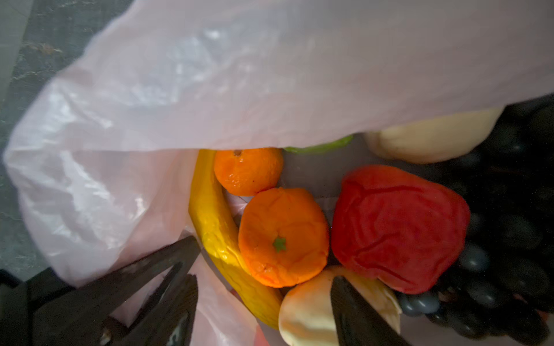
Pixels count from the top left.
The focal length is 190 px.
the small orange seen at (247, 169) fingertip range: 6.7 cm.
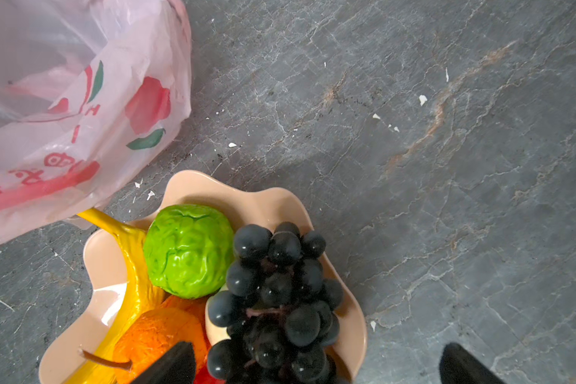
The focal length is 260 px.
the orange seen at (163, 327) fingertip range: 12.2 cm.
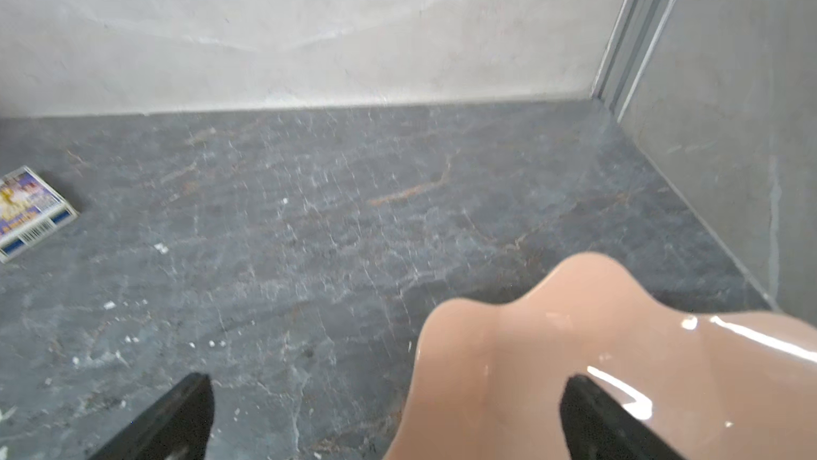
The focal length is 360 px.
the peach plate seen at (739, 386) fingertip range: 20.8 cm.
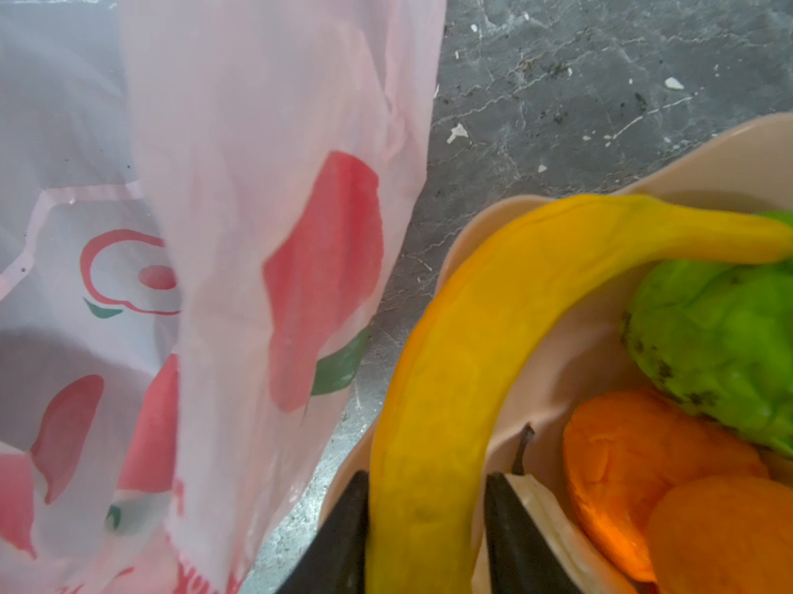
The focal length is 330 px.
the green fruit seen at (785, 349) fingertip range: 9.9 cm.
